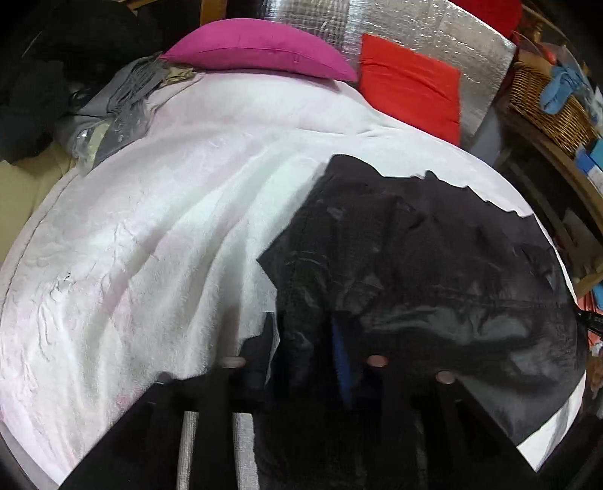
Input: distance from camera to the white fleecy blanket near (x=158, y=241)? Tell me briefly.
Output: The camera is 172 mm from the white fleecy blanket near (x=158, y=241).
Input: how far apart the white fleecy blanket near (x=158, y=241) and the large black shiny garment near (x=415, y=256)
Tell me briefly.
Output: Looks like 207 mm.
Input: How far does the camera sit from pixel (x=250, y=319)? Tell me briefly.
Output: Pixel (x=250, y=319) sits about 146 mm away.
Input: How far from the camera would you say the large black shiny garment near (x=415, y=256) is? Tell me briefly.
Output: Roughly 154 mm.
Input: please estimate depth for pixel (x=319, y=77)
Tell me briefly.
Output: The camera is 382 mm from pixel (x=319, y=77).
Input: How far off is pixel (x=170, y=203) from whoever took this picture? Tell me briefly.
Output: It's roughly 202 mm from the lens.
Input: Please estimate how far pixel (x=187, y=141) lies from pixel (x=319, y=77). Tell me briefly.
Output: Just about 311 mm.
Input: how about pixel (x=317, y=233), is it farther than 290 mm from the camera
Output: No
